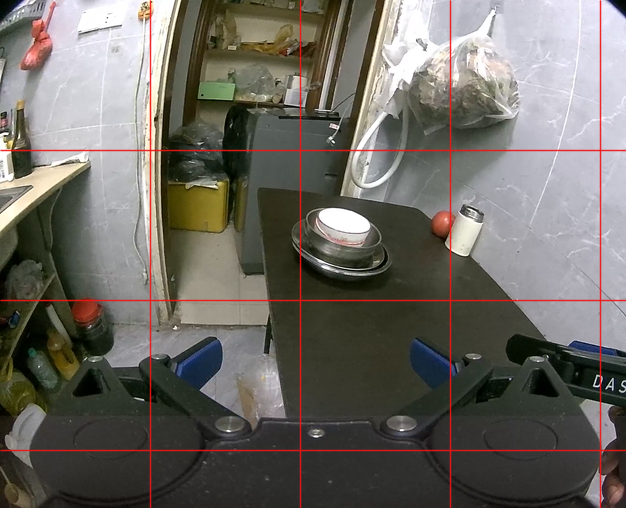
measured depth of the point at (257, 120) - 115.3 cm
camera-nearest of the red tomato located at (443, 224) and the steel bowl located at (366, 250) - the steel bowl
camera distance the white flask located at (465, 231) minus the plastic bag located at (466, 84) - 15.0 cm
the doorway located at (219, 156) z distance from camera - 168.7 cm
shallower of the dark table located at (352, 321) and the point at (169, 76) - the dark table located at (352, 321)
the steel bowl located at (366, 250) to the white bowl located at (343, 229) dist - 4.7 cm
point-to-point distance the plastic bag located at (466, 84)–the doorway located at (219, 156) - 157.6 cm
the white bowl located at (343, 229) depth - 43.4 cm
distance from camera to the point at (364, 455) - 4.8 cm
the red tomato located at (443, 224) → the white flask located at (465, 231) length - 7.2 cm
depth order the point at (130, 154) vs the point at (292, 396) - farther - the point at (130, 154)
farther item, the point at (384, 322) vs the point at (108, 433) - the point at (384, 322)
